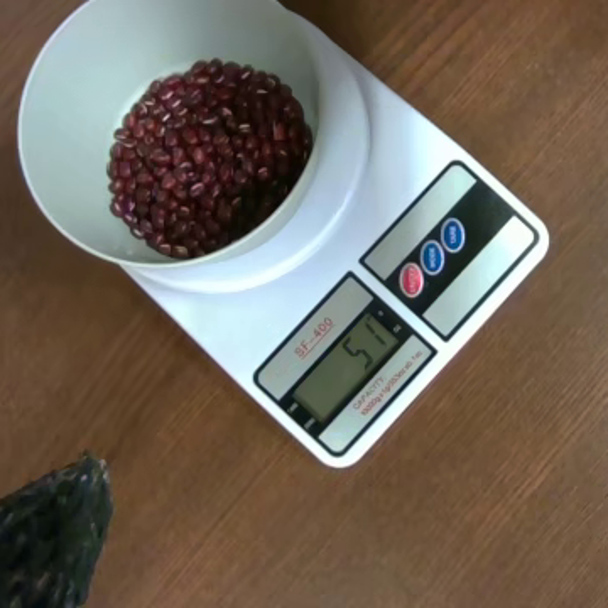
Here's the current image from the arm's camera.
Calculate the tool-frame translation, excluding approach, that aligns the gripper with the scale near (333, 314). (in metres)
left by 0.018, down by 0.044
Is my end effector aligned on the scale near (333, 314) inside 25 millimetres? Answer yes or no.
no
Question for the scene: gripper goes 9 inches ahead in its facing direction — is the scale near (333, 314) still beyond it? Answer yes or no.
no
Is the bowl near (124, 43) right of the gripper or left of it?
left
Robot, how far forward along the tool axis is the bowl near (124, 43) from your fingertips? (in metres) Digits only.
0.186
